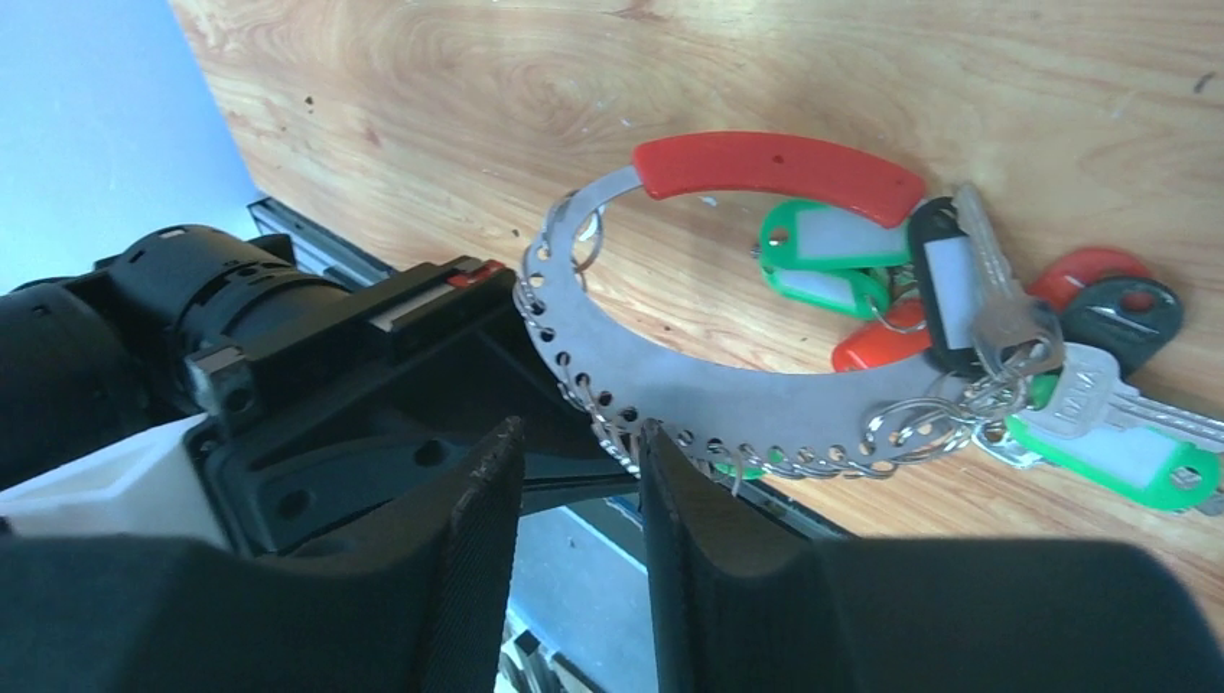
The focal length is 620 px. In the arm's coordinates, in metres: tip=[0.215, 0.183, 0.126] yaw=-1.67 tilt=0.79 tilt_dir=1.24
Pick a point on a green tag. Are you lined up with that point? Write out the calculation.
Green tag: pixel (817, 237)
Where the gripper would land, going straight down: (787, 274)
Error right in the image ≈ 0.006 m
Error up in the image ≈ 0.016 m
Image right, in the arm's axes = (cos(yaw), sin(yaw)) = (cos(-1.67), sin(-1.67)) = (-0.099, -0.995)
Image up, in the arm's axes = (-sin(yaw), cos(yaw)) = (0.995, -0.099)
Move = error right * image right + error up * image up = 0.006 * (-0.099, -0.995) + 0.016 * (0.995, -0.099) = (0.015, -0.008) m
New position = tip + move = (0.215, 0.183) + (0.015, -0.008) = (0.230, 0.175) m
Distance to move = sqrt(0.015^2 + (-0.008)^2) = 0.017 m
Lined up (within 0.02 m)? 0.017 < 0.02, so yes
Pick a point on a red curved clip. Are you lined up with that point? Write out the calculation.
Red curved clip: pixel (703, 162)
Where the gripper would land, going straight down: (787, 274)
Error right in the image ≈ -0.017 m
Error up in the image ≈ 0.041 m
Image right, in the arm's axes = (cos(yaw), sin(yaw)) = (cos(-1.67), sin(-1.67)) = (-0.099, -0.995)
Image up, in the arm's axes = (-sin(yaw), cos(yaw)) = (0.995, -0.099)
Move = error right * image right + error up * image up = -0.017 * (-0.099, -0.995) + 0.041 * (0.995, -0.099) = (0.042, 0.013) m
New position = tip + move = (0.215, 0.183) + (0.042, 0.013) = (0.257, 0.196) m
Distance to move = sqrt(0.042^2 + 0.013^2) = 0.044 m
Lined up (within 0.02 m)? 0.044 >= 0.02, so no
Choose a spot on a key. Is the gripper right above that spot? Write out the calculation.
Key: pixel (1013, 325)
Where the gripper would land, going straight down: (787, 274)
Error right in the image ≈ 0.063 m
Error up in the image ≈ 0.021 m (as if seen from straight overhead; perspective puts the point's pixel below the landing spot)
Image right, in the arm's axes = (cos(yaw), sin(yaw)) = (cos(-1.67), sin(-1.67)) = (-0.099, -0.995)
Image up, in the arm's axes = (-sin(yaw), cos(yaw)) = (0.995, -0.099)
Move = error right * image right + error up * image up = 0.063 * (-0.099, -0.995) + 0.021 * (0.995, -0.099) = (0.015, -0.065) m
New position = tip + move = (0.215, 0.183) + (0.015, -0.065) = (0.230, 0.118) m
Distance to move = sqrt(0.015^2 + (-0.065)^2) = 0.067 m
Lined up (within 0.02 m)? 0.067 >= 0.02, so no
